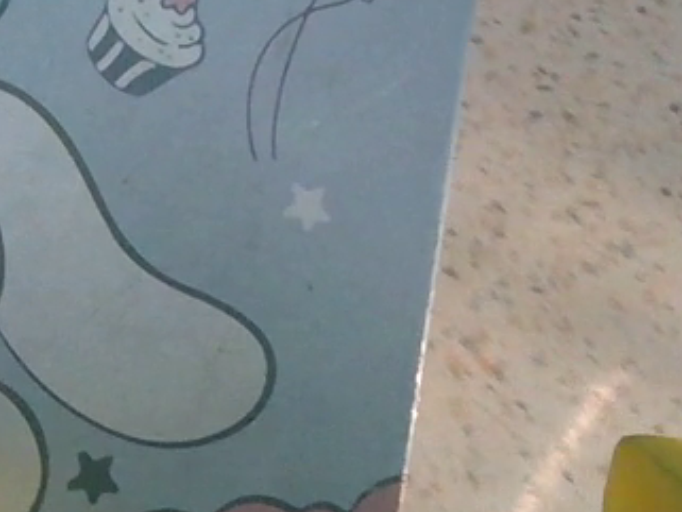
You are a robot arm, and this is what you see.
Q: Which way and how far, horizontally and vertically, to line the fingers up with the tin box at column 28, row 90?
A: Left 33mm / up 36mm
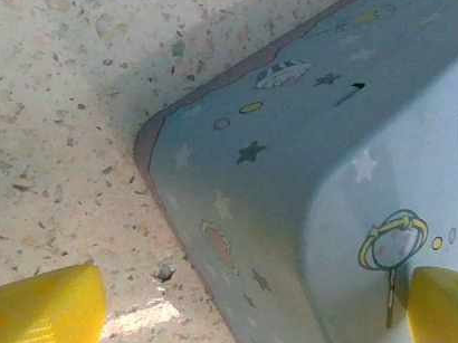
Q: Which way and how far, horizontally and vertically, to line the fingers up with the box at column 360, row 152?
A: Right 18mm / up 35mm
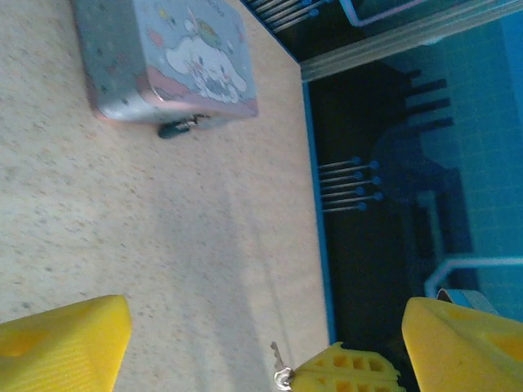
Q: Which way and how far, horizontally and vertically, to line the fingers up with the silvery tin box at column 163, row 57?
A: Left 84mm / up 56mm
